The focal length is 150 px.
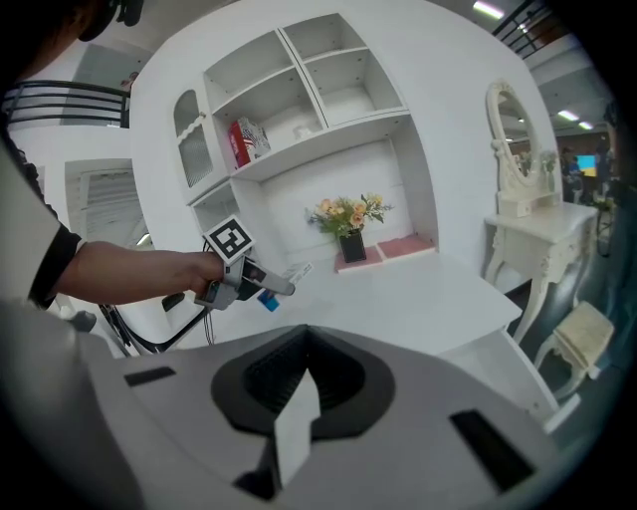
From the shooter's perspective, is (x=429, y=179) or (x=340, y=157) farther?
(x=340, y=157)

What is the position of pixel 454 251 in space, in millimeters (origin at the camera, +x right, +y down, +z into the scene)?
(793, -18, 665)

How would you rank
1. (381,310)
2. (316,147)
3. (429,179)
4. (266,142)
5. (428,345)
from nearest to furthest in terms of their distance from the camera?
(428,345) < (381,310) < (429,179) < (316,147) < (266,142)

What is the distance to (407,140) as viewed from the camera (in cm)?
43.9

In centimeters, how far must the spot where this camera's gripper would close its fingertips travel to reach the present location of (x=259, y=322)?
42.5

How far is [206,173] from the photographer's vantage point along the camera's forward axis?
0.52 m

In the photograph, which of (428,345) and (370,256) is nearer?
(428,345)

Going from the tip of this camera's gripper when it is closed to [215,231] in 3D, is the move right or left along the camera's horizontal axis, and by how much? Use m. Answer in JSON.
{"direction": "left", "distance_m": 0.154}

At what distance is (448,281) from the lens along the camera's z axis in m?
0.34

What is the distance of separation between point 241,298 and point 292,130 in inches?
30.68

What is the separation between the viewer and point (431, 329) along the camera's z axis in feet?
0.80

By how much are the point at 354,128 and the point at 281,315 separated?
685 millimetres

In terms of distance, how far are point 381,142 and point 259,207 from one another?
66.5 centimetres

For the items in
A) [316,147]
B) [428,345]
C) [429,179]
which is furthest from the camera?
[316,147]

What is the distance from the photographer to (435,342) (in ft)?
0.70

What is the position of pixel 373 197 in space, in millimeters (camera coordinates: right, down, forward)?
(188, -178, 436)

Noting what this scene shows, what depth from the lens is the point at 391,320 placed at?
0.31m

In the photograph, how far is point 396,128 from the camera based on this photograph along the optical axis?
46.3 cm

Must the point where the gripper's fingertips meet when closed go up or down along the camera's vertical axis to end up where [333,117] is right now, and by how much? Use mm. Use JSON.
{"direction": "up", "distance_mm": 507}

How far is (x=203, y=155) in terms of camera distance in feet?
1.62

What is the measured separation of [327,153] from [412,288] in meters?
0.66

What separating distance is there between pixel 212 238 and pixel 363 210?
15.51 inches

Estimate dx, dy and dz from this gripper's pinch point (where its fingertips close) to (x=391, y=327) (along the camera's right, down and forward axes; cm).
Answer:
(18.0, 10.8, 18.6)

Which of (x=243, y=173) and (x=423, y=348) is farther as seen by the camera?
(x=243, y=173)

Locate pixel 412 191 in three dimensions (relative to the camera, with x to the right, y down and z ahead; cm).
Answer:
(43.4, -27.5, 56.2)

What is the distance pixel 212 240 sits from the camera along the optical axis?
0.22m

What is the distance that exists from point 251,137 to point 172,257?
23.59 inches
